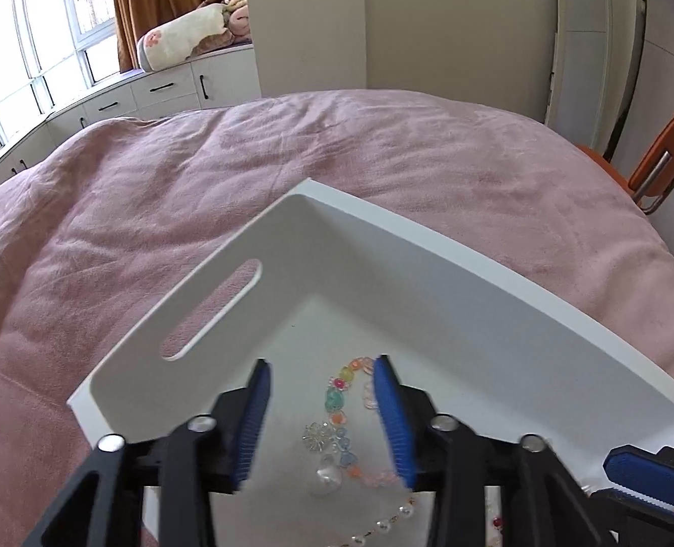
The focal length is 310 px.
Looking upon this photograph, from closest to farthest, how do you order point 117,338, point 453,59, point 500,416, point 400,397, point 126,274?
point 400,397 < point 500,416 < point 117,338 < point 126,274 < point 453,59

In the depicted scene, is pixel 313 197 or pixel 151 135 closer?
pixel 313 197

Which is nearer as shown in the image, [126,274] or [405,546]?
[405,546]

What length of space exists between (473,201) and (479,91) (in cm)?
106.2

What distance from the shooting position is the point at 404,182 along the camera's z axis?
327mm

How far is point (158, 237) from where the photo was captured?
0.288 meters

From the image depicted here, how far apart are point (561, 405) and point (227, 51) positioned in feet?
4.985

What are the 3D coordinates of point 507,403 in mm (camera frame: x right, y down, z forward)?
(118, 87, 175)

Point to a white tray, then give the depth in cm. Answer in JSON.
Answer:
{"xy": [421, 263], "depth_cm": 15.2}

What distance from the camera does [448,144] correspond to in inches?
15.09

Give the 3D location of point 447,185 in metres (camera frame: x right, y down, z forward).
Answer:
(0.125, -0.099, 0.323)

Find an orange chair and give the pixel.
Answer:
(663, 152)

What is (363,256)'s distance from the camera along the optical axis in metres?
0.178

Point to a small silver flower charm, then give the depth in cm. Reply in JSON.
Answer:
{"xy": [318, 436], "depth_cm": 17.7}

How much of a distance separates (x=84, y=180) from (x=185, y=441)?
531mm

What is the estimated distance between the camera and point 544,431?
0.161m

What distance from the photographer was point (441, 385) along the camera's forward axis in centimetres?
19.6

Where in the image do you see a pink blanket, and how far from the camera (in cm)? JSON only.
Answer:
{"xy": [124, 223], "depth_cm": 29.9}

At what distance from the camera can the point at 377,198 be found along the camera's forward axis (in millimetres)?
312

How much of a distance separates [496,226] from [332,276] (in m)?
0.186

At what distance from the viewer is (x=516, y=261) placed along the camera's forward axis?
0.252m
